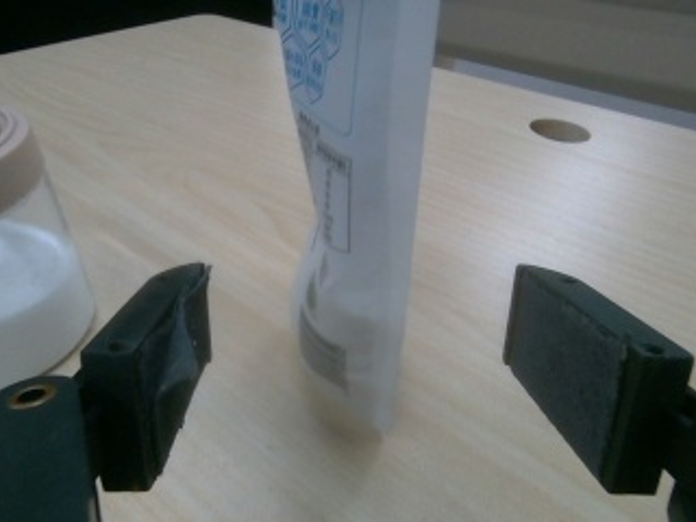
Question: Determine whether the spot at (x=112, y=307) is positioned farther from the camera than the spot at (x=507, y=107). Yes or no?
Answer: no

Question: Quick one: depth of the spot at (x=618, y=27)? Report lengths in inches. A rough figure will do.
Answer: 43 inches

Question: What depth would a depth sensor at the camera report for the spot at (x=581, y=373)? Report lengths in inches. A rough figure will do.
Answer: 3 inches

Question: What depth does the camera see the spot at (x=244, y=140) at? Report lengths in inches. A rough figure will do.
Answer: 14 inches

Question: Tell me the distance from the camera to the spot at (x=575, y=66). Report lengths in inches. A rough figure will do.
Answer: 46 inches

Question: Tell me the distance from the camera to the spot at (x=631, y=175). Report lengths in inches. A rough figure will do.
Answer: 14 inches

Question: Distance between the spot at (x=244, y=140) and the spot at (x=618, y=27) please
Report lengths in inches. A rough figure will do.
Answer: 43 inches

